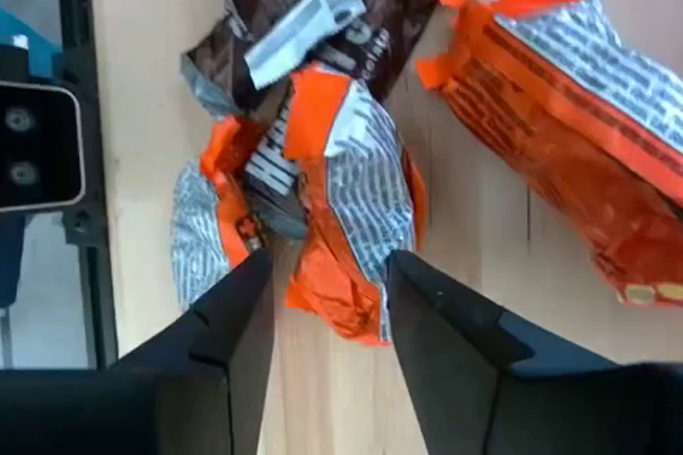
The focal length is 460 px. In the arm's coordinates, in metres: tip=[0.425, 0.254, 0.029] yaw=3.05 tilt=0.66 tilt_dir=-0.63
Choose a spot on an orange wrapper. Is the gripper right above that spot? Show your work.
Orange wrapper: at (343, 213)
Going straight down, the gripper lands at: (342, 275)
Error right in the picture ≈ 0.003 m
Error up in the picture ≈ 0.014 m
Picture right, in the arm's axes = (cos(yaw), sin(yaw)) = (cos(3.05), sin(3.05)) = (-0.996, 0.091)
Picture up, in the arm's axes = (-sin(yaw), cos(yaw)) = (-0.091, -0.996)
Move = error right · picture right + error up · picture up = 0.003 · (-0.996, 0.091) + 0.014 · (-0.091, -0.996) = (-0.004, -0.014) m
Target = tip + move = (0.425, 0.254) + (-0.004, -0.014) = (0.421, 0.240) m
Length of the move = √((-0.004)² + (-0.014)²) = 0.015 m
Lined up (within 0.02 m)? 0.015 < 0.02, so yes
